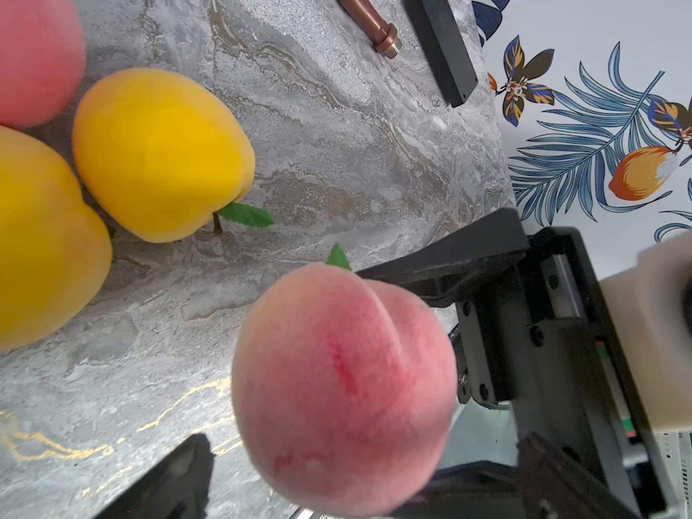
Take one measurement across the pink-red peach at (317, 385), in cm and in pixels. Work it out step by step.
Real span ≈ 6.7 cm
Edge pixels: (234, 359), (449, 428)
Span in pixels = √((449 − 234)² + (428 − 359)²) = 226 px
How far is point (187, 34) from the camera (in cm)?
21.6
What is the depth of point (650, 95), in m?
0.48
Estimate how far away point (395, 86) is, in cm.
36.9
